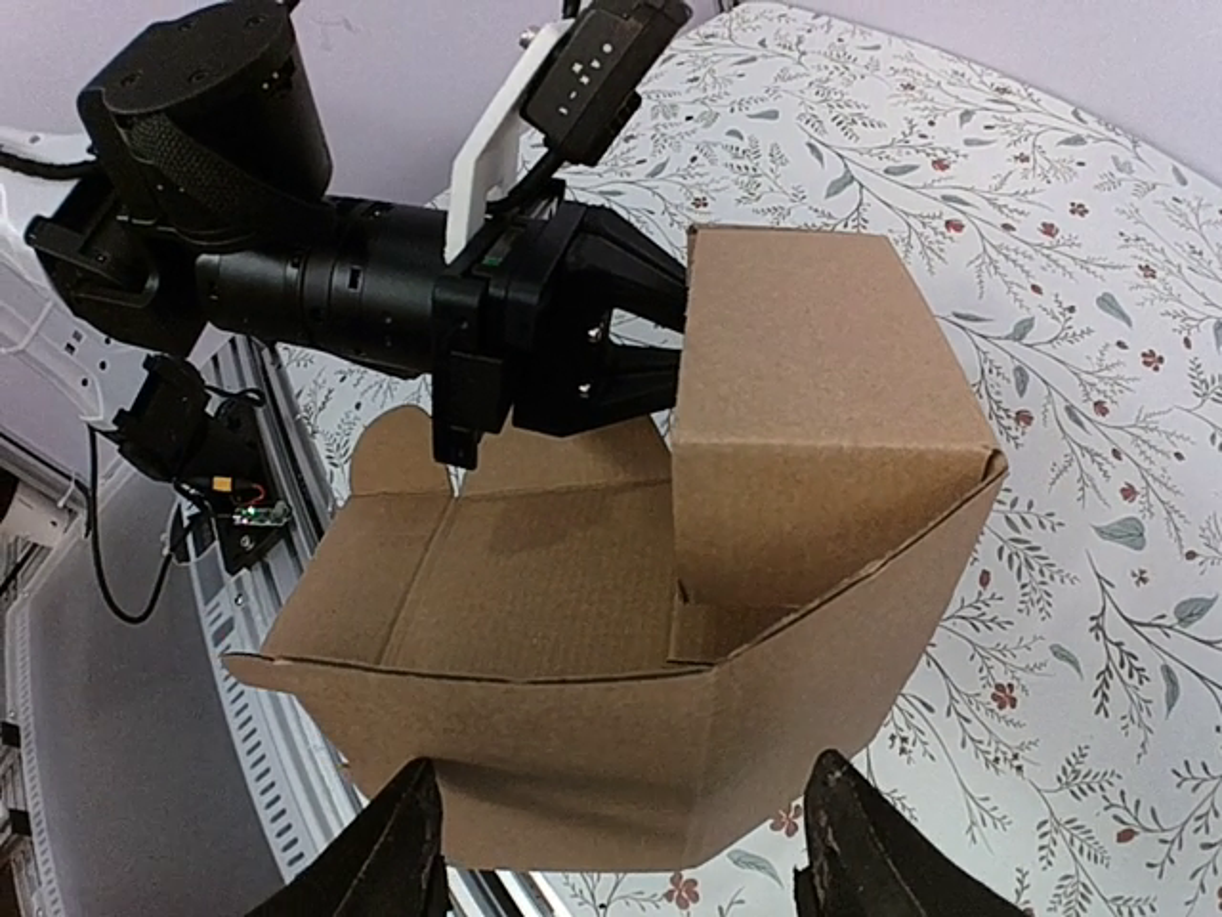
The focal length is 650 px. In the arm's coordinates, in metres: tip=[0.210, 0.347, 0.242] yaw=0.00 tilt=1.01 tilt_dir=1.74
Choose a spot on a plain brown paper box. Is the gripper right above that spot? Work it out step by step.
Plain brown paper box: at (499, 631)
Going straight down, the gripper lands at: (621, 790)
Error right in the image ≈ -0.062 m
Error up in the image ≈ 0.055 m
Image right, in the arm's axes = (cos(yaw), sin(yaw)) = (cos(0.00), sin(0.00)) = (1.000, 0.000)
Image up, in the arm's axes = (-sin(yaw), cos(yaw)) = (0.000, 1.000)
Move = error right × image right + error up × image up = -0.062 × (1.000, 0.000) + 0.055 × (0.000, 1.000) = (-0.062, 0.055) m
New position = tip + move = (0.210, 0.347) + (-0.062, 0.055) = (0.148, 0.402) m
Distance to move = √((-0.062)² + 0.055²) = 0.083 m
Lined up (within 0.02 m)? 0.083 ≥ 0.02, so no
